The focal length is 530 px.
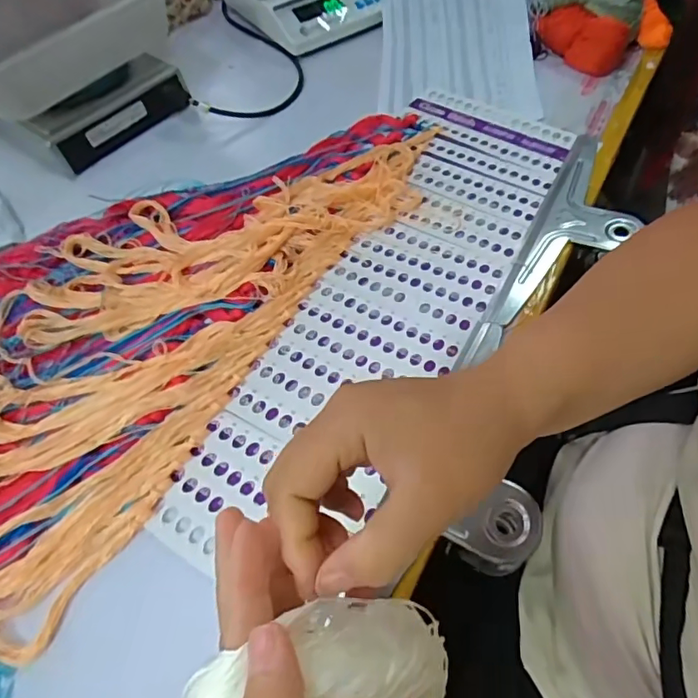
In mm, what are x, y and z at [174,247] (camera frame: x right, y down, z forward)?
(-171, -106, 545)

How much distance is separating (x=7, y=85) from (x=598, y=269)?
1.976 ft

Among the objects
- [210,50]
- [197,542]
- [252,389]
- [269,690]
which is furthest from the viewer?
[210,50]

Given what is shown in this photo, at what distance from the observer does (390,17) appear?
2.417ft

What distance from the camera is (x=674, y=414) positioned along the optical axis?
33.9 centimetres

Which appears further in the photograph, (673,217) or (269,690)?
(673,217)

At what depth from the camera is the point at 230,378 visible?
46.9cm

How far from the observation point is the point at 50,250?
0.564 meters

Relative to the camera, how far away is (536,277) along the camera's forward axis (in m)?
0.480

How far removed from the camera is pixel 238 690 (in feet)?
0.645

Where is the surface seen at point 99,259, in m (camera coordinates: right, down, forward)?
(-0.243, -0.093, 0.550)

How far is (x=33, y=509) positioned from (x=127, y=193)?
0.367 m

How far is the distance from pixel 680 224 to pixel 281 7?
657 mm

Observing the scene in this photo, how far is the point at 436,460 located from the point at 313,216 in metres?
0.371

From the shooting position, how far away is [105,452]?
1.452 ft

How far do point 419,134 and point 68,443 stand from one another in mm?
465

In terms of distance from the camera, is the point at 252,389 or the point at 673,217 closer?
the point at 673,217

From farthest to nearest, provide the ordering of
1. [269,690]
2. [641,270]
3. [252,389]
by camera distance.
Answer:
[252,389] → [641,270] → [269,690]

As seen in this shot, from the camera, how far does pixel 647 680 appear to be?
0.956 feet

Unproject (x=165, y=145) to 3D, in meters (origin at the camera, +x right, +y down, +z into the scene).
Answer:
(-0.231, -0.265, 0.682)

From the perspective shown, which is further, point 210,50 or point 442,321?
point 210,50

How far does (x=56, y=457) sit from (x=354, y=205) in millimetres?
343

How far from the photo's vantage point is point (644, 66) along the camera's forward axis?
2.022ft
